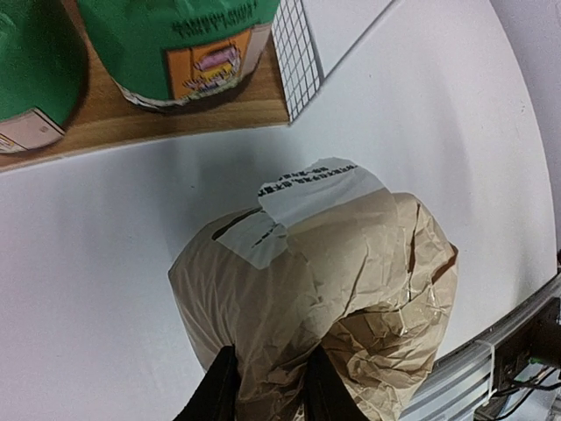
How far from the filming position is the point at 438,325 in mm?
101

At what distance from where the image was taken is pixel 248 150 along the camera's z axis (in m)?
0.23

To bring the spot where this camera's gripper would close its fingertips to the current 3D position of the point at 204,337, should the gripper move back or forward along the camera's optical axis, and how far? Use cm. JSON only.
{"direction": "forward", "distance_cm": 1.9}

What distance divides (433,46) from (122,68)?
352 mm

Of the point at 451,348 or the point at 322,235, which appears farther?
the point at 451,348

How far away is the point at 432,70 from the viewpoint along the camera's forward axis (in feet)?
0.97

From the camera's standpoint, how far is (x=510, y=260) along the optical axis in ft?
1.01

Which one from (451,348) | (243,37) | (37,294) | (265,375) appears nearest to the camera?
(265,375)

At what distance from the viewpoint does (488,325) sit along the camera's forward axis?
291mm

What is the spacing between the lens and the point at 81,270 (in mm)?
194

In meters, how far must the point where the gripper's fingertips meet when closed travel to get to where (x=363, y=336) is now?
0.04

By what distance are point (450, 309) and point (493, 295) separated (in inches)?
11.37

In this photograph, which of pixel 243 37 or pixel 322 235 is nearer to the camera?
pixel 322 235

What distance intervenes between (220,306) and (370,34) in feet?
1.01

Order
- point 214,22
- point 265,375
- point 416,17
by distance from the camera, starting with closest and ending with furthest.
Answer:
point 265,375, point 214,22, point 416,17

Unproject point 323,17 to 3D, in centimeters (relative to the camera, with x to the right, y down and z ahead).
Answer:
(5.3, -19.5, 26.4)

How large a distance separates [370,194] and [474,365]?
0.34 meters

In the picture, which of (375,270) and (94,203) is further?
(94,203)

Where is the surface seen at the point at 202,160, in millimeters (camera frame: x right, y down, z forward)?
(-54, -35, 224)

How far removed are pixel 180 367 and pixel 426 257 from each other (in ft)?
0.66

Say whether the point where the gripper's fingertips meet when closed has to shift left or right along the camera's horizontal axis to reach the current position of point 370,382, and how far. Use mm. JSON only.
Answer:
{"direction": "right", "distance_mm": 37}

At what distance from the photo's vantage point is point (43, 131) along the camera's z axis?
15.7 centimetres

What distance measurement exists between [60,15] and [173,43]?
3.60 inches

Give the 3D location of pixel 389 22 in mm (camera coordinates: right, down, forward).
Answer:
(138, -215, 287)

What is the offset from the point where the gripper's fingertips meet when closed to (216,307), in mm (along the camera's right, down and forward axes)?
(-19, -18, 4)

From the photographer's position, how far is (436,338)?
0.334ft

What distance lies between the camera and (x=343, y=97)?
25.9cm
